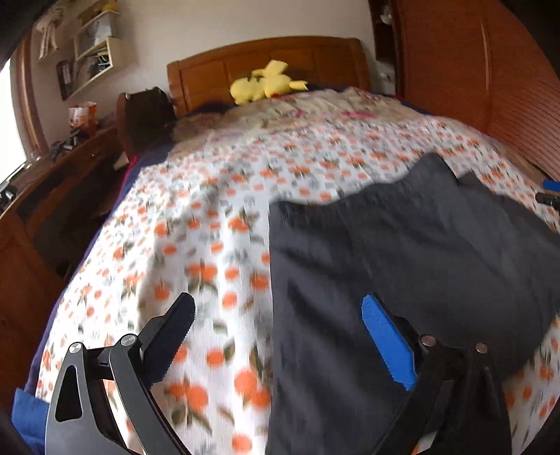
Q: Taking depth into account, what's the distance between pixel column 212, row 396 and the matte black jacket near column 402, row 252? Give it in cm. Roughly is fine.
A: 26 cm.
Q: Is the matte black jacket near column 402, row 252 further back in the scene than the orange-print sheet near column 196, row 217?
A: Nope.
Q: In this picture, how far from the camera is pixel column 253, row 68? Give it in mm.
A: 1156 mm.
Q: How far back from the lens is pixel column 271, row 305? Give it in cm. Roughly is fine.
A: 23 cm.
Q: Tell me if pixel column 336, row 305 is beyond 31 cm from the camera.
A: Nope.
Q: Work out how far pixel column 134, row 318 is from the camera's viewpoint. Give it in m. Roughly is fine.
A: 0.20 m.
